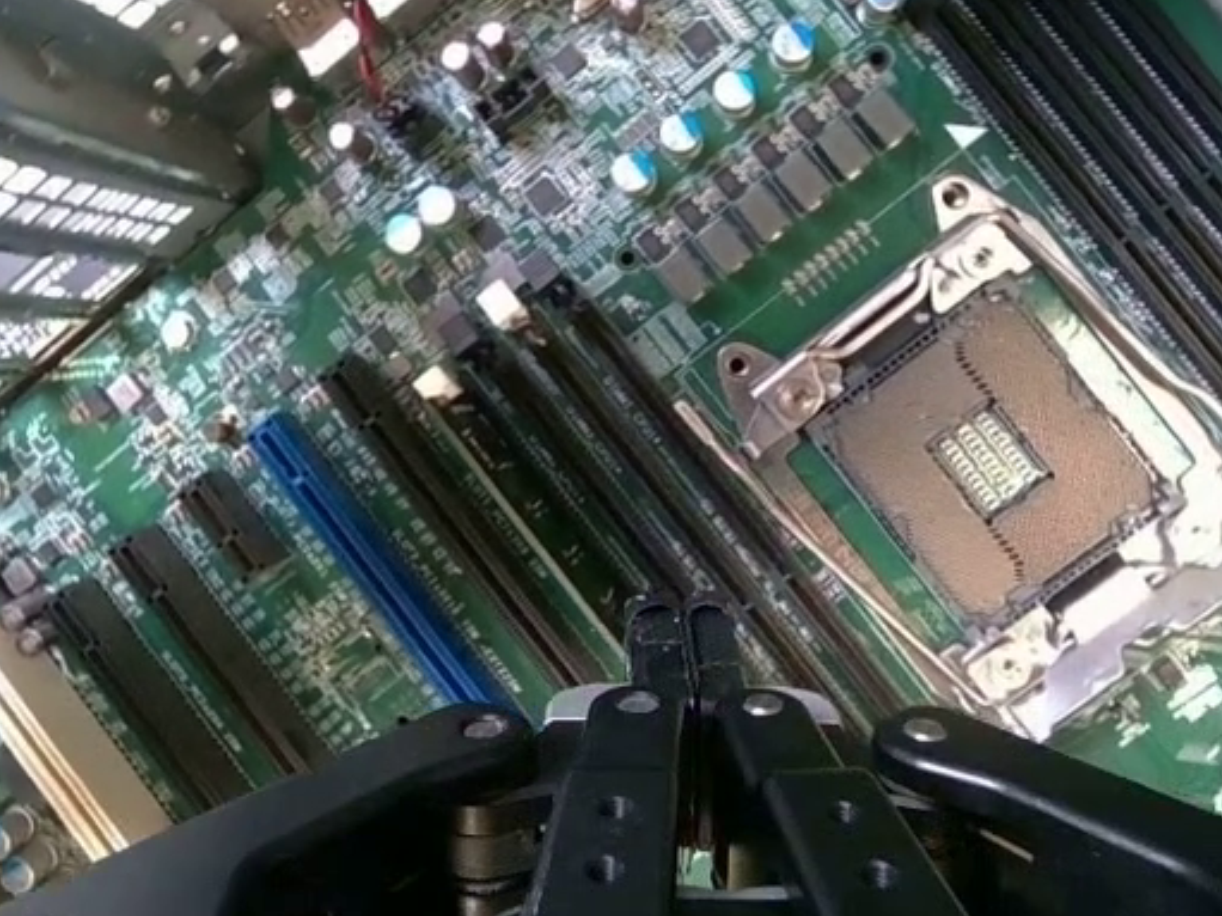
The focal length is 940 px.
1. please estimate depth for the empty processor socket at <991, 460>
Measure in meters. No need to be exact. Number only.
0.19
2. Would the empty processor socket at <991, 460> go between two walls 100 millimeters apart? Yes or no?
Yes.
